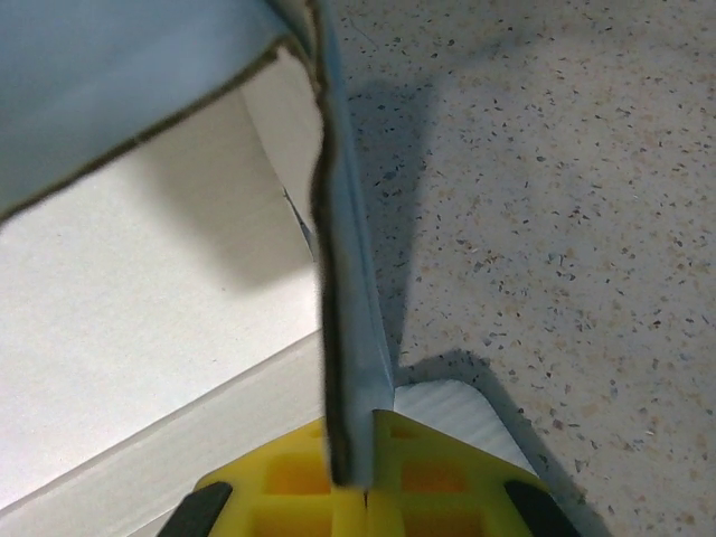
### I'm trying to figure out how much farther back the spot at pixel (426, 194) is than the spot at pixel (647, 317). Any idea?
about 3.0 cm

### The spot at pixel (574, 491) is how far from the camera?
about 13.0 cm

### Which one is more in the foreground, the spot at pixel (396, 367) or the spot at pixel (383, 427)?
the spot at pixel (383, 427)

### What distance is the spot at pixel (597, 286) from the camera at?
about 15.6 cm

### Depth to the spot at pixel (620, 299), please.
about 15.3 cm

